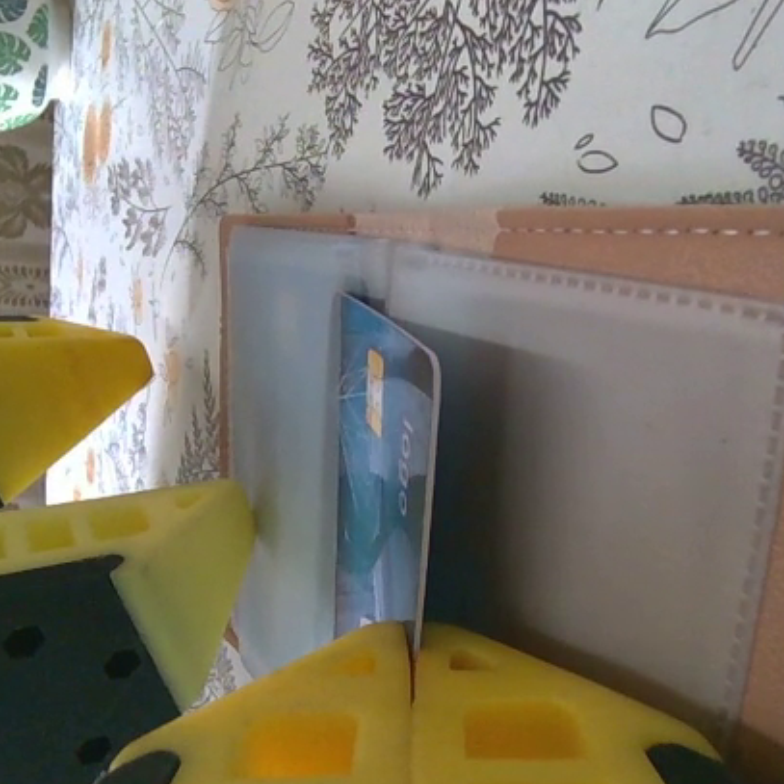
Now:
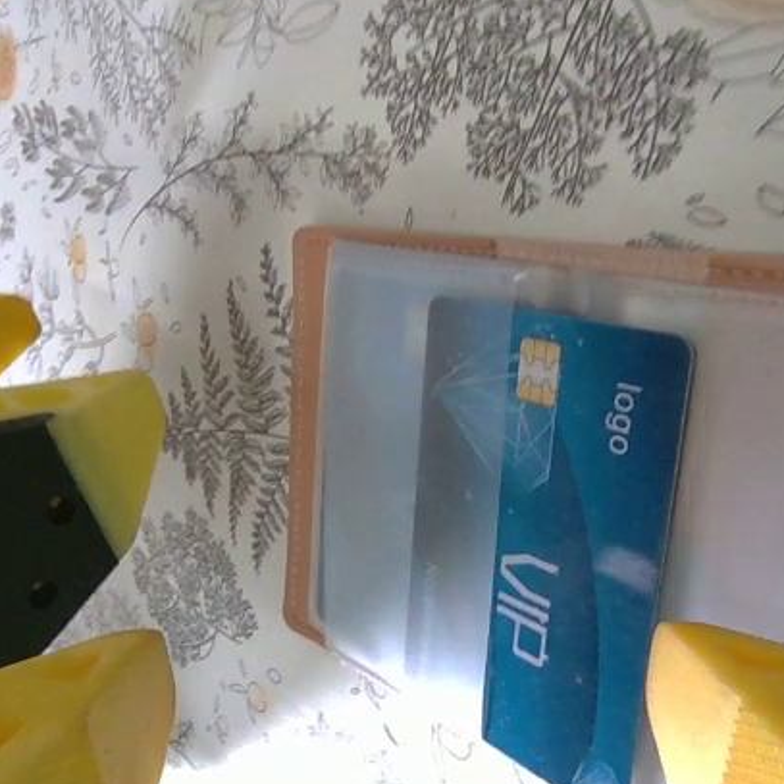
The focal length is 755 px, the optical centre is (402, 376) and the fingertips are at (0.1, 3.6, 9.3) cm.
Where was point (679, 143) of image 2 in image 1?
[565, 74]
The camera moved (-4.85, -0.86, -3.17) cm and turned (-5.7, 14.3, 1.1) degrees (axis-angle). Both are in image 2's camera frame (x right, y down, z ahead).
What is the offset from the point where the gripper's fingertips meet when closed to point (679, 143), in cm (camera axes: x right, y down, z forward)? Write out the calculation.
Match in image 1: (565, 74)
Lens distortion: small
Corrected for the turn = (565, 74) rotated by (5.7, -14.3, -1.1) degrees = (370, -11)
Disparity in x = 370 - 679 = -309 px
Pixels from centre = 370 - 402 = -32 px
Depth = (focal length * move right - pixels from centre * move ahead) / disparity = (755 * (-4.85) - (-32) * (-3.17)) / (-309) = (-3661.75 - 101.44) / (-309) = -3763.19 / (-309) = 12.2 cm
Right of the camera = (x - centre x) * depth / focal length = (679 - 402) * 12.2 / 755 = 4.5 cm
Down from the camera = (y - centre y) * depth / focal length = (143 - 376) * 12.2 / 755 = -3.8 cm
From the fingertips = (right, down, depth) - fingertips = (4.5, -3.8, 12.2) - (0.1, 3.6, 9.3) = (4.4, -7.4, 2.9) cm
Would the fingertips close on that exact spot? no
